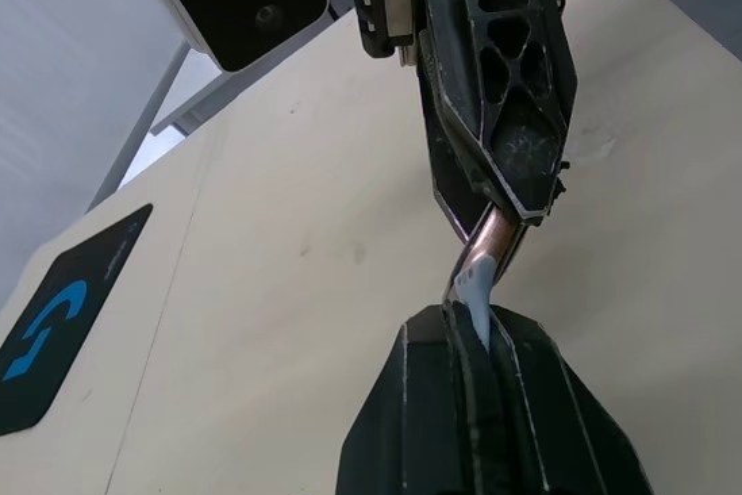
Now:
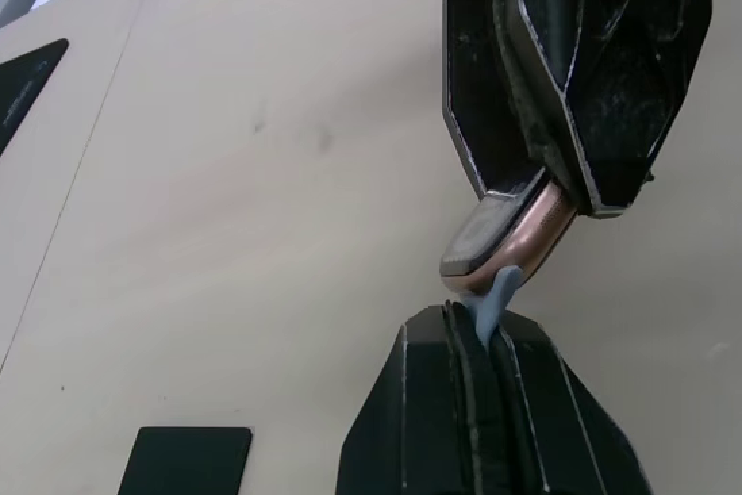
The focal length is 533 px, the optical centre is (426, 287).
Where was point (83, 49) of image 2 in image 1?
[164, 209]
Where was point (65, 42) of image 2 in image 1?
[150, 206]
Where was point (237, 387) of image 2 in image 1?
[301, 468]
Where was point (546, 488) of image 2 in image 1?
on the gripper
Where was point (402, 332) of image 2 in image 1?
on the gripper
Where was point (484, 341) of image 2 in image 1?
on the gripper
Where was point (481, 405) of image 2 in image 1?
on the gripper
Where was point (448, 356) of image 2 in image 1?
on the gripper
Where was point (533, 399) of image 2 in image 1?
on the gripper
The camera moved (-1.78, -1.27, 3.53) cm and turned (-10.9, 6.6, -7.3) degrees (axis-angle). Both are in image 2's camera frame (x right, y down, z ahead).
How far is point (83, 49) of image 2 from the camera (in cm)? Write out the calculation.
Match in image 1: (164, 209)
Lens distortion: small
With the camera's turn undone = (164, 209) rotated by (10.9, -6.6, 7.3) degrees = (86, 50)
Parallax in x = 86 - 83 = 3 px, too small to triangulate
Depth by eye ~ 43.9 cm
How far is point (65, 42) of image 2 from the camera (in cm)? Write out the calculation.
Match in image 1: (150, 206)
Lens distortion: small
With the camera's turn undone = (150, 206) rotated by (10.9, -6.6, 7.3) degrees = (69, 44)
Parallax in x = 69 - 65 = 4 px, too small to triangulate
Depth by eye ~ 46.7 cm
